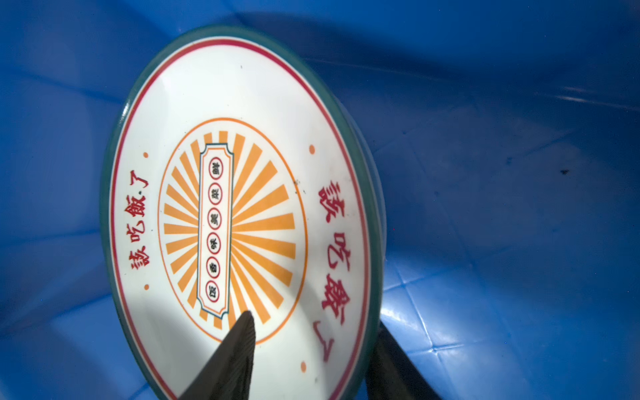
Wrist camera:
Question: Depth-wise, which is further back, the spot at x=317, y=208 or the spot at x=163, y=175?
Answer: The spot at x=163, y=175.

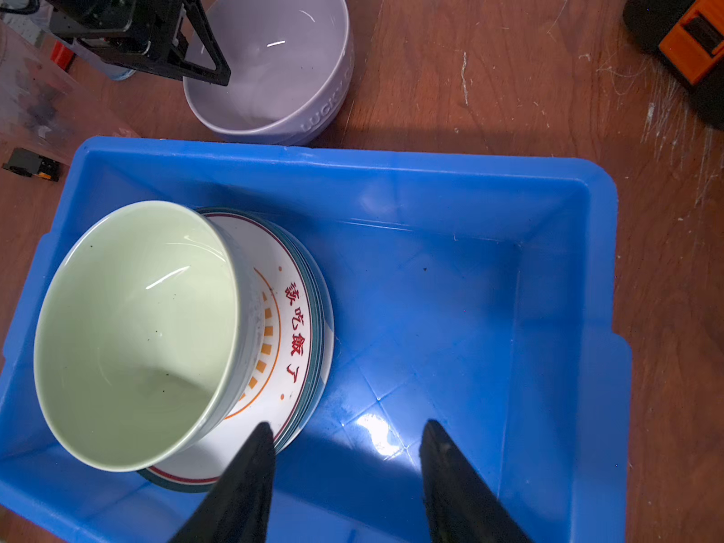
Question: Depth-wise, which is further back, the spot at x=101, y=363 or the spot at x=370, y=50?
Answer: The spot at x=370, y=50.

